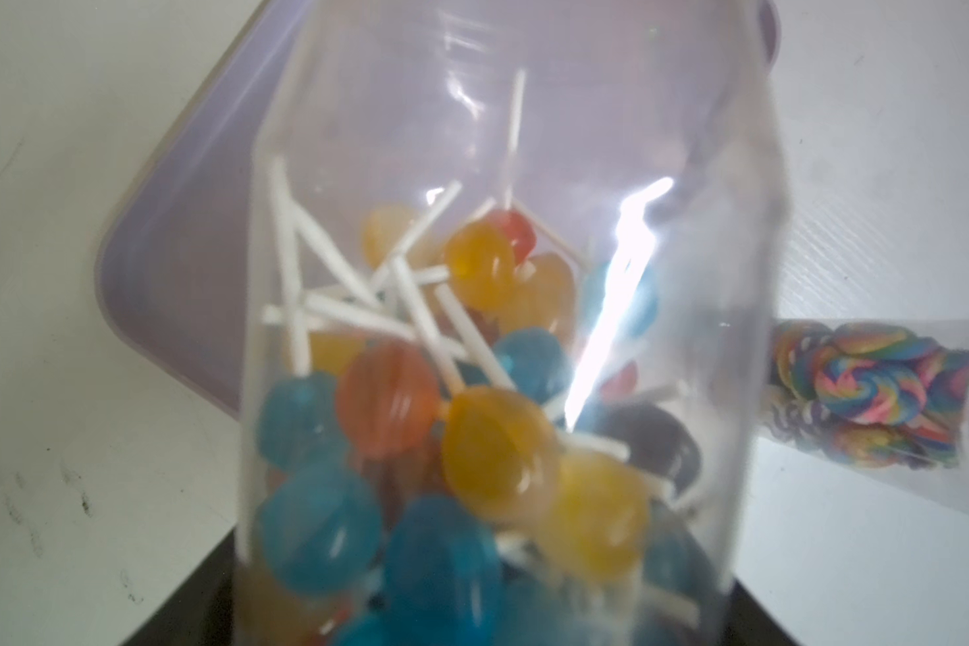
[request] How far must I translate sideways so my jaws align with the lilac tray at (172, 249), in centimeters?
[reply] left by 13.6
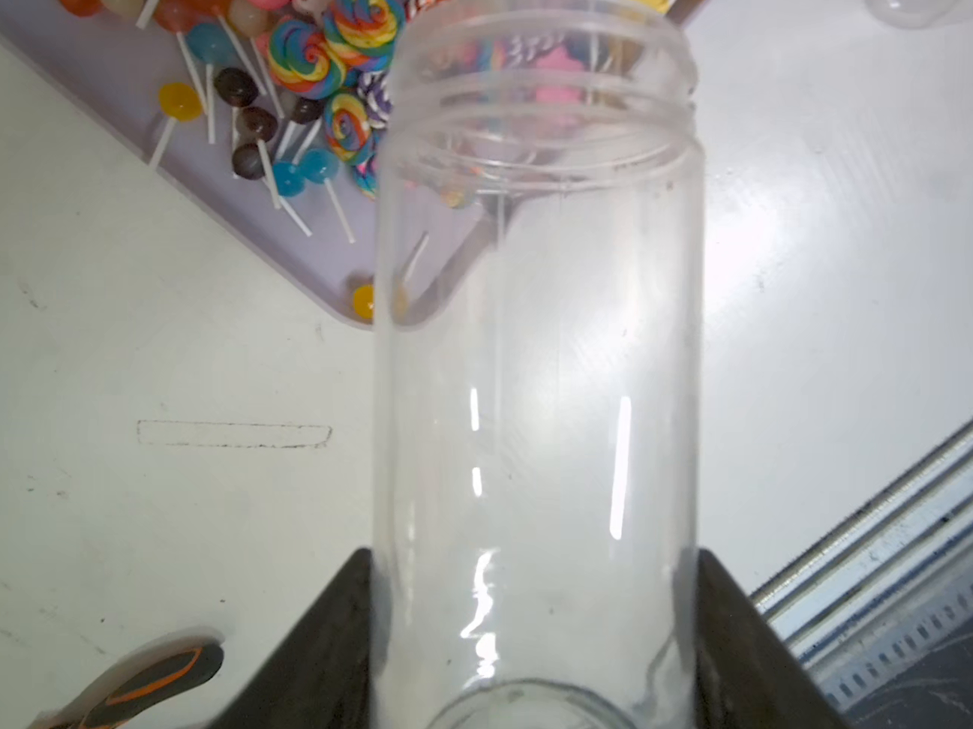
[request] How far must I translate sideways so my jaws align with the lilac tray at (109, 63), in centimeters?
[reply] left by 17.0
